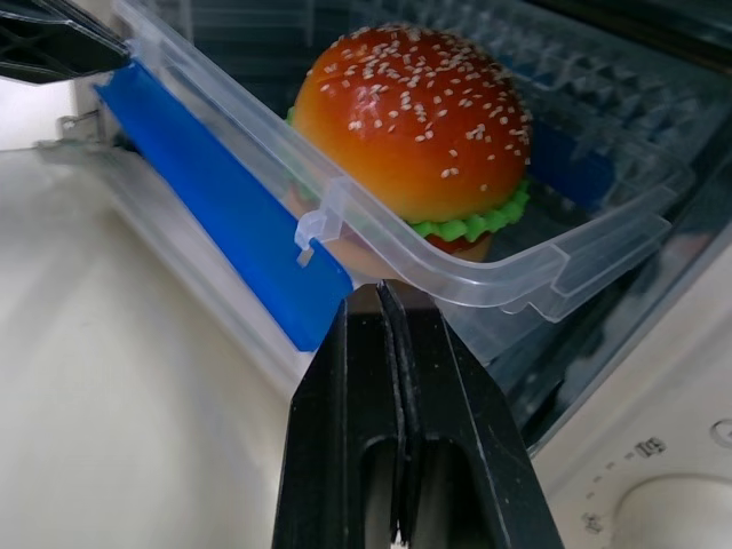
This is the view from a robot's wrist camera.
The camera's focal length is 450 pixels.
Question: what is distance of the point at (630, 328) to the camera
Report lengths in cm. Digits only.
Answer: 12.5

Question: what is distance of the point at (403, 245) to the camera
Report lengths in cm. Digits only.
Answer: 10.3

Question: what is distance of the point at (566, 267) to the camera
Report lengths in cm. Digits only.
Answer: 11.4

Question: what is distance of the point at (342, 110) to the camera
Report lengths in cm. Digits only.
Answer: 16.1

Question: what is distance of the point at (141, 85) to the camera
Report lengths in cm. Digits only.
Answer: 17.0

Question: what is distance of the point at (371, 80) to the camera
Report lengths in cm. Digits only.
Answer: 16.0

